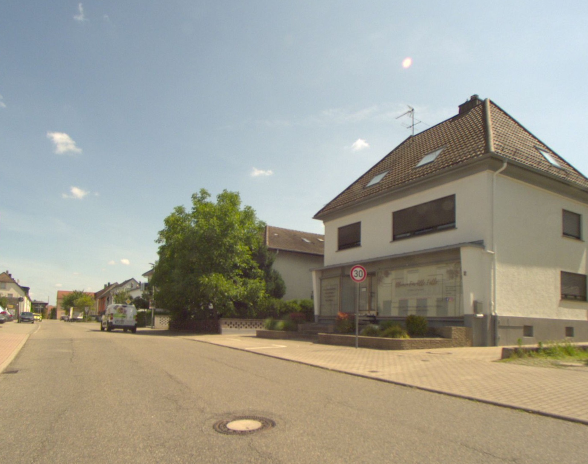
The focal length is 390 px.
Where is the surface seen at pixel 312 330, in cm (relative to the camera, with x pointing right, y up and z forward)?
(90, -480, 1869)

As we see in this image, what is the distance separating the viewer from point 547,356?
10818 mm

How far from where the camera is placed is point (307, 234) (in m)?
37.2

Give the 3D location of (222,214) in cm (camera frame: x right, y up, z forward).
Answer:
(-473, 105, 2552)

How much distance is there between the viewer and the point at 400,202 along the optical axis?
20.2 m

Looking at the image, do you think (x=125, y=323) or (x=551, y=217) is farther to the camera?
(x=125, y=323)

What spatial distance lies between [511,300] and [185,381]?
1409 cm

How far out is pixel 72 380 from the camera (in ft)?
25.5

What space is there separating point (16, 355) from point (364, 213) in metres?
17.4

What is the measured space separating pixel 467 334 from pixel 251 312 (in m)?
13.9

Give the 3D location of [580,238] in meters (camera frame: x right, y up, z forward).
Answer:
(13.76, -0.50, 20.55)

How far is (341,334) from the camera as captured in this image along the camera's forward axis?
15625mm

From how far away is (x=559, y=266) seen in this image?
18.9 metres

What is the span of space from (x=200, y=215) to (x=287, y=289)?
9.04m

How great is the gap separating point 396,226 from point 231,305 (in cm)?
1108

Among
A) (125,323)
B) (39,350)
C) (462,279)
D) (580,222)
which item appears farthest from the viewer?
(125,323)

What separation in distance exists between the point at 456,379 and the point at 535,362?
366 cm

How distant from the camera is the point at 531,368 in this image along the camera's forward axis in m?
9.29

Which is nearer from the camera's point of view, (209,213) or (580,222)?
(580,222)

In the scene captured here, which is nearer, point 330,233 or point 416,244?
point 416,244

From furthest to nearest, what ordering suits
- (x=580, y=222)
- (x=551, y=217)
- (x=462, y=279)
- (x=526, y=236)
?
1. (x=580, y=222)
2. (x=551, y=217)
3. (x=526, y=236)
4. (x=462, y=279)

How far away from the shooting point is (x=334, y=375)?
8712 mm

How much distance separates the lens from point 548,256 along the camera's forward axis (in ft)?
60.6
